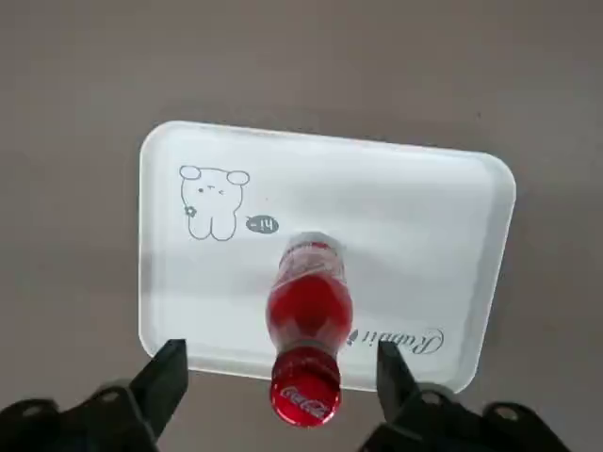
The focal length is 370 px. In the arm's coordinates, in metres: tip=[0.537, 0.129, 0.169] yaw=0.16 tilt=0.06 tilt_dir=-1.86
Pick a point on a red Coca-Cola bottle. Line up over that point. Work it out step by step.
Red Coca-Cola bottle: pixel (308, 314)
Going straight down, the gripper lands at: (283, 349)
Offset right in the image ~ 0.010 m
Offset up in the image ~ 0.004 m
Image right, in the arm's axes = (cos(yaw), sin(yaw)) = (cos(0.16), sin(0.16)) = (0.987, 0.159)
Image up, in the arm's axes = (-sin(yaw), cos(yaw)) = (-0.159, 0.987)
Move = offset right * image right + offset up * image up = 0.010 * (0.987, 0.159) + 0.004 * (-0.159, 0.987) = (0.009, 0.006) m
Target = tip + move = (0.537, 0.129) + (0.009, 0.006) = (0.546, 0.135) m
Distance to move = sqrt(0.009**2 + 0.006**2) = 0.011 m
Lined up before moving (within 0.02 m)? 0.011 < 0.02, so yes
